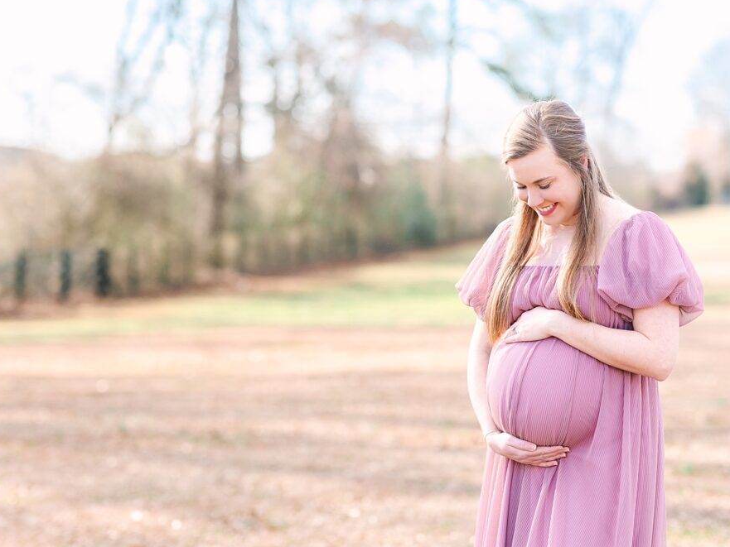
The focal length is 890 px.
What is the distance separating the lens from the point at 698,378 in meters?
9.99

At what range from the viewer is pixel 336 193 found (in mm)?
27688

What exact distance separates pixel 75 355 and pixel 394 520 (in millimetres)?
8170

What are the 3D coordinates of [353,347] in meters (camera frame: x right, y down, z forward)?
(-0.17, 1.09, 13.09)

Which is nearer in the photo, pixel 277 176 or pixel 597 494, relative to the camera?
pixel 597 494

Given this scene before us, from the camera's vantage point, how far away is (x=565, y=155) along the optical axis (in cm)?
238

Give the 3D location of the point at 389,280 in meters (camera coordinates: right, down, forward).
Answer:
(0.70, 0.22, 25.69)

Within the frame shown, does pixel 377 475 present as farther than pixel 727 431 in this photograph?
No

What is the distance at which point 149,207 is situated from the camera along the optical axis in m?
21.4

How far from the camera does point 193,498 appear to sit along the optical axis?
5465 millimetres

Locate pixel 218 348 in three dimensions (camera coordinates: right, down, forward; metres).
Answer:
(-2.13, 1.09, 12.86)

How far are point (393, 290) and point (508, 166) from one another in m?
20.9

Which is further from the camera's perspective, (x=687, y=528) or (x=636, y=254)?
(x=687, y=528)

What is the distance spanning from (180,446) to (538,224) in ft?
16.4

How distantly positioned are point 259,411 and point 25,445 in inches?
86.2

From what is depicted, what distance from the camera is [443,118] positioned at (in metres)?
32.0

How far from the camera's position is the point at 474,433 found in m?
7.32

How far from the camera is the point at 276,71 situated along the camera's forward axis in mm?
24280

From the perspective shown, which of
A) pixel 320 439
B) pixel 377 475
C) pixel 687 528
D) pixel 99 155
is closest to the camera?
pixel 687 528

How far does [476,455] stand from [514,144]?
4520 millimetres

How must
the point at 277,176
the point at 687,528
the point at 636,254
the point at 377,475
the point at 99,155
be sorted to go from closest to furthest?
the point at 636,254, the point at 687,528, the point at 377,475, the point at 99,155, the point at 277,176

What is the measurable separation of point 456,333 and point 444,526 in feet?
33.0

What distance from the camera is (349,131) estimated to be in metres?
25.8
